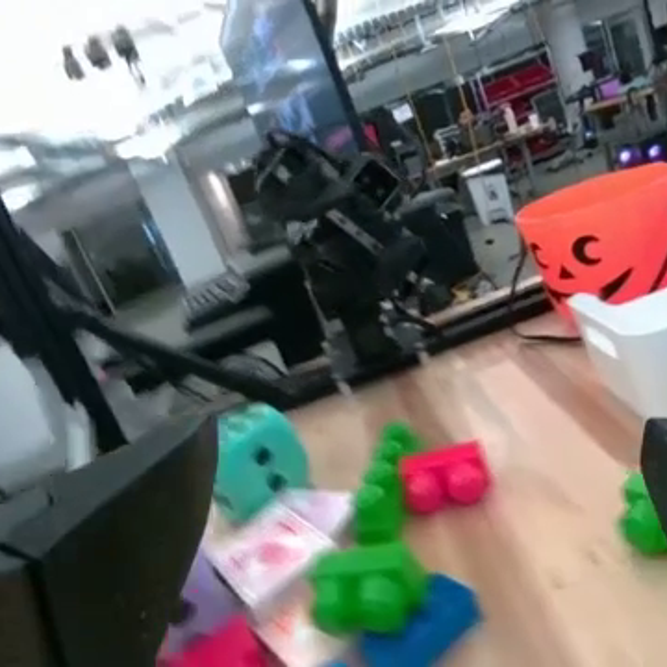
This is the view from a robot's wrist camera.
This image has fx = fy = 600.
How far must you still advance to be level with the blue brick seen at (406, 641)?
142 mm.

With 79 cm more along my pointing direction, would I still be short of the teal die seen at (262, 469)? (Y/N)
N.

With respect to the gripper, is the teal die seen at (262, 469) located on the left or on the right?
Left.

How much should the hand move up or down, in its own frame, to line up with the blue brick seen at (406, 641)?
Down: 204 mm.

